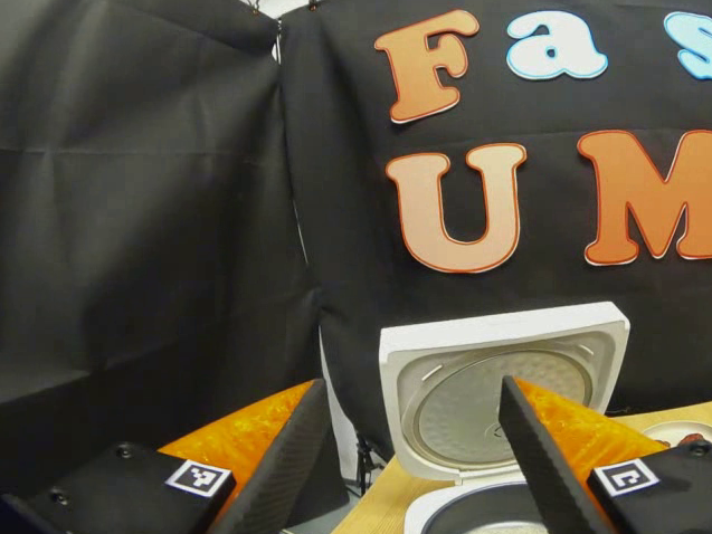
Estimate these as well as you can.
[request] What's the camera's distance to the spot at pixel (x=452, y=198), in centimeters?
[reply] 78.1 cm.
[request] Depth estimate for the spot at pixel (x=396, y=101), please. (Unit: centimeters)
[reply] 81.2 cm.
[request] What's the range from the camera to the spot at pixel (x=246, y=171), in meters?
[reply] 0.828 m.
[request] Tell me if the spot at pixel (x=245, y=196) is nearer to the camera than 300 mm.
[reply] No.
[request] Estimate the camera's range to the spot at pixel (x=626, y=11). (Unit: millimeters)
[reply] 437 mm.
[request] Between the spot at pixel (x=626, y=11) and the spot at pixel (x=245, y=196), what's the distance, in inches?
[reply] 42.5 in.
